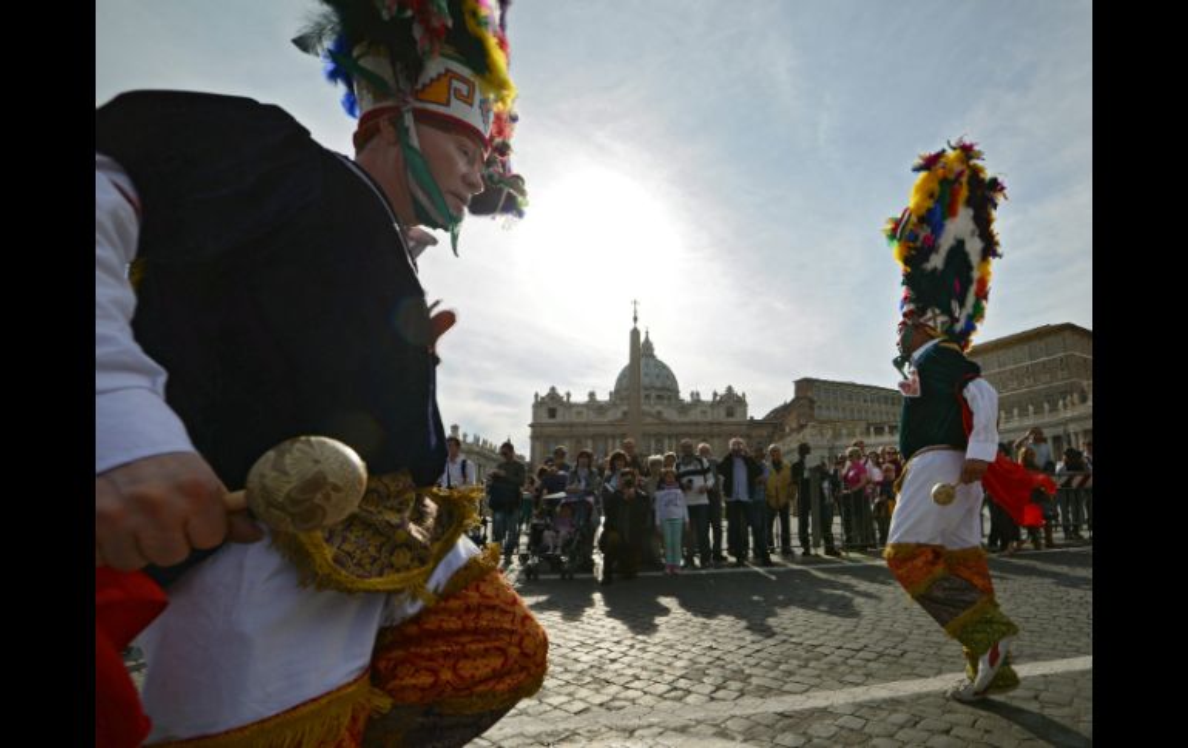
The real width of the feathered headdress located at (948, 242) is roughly 0.47 m.
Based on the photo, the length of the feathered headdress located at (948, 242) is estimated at 0.85 m.
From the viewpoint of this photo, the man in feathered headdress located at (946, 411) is 2.85 m away.
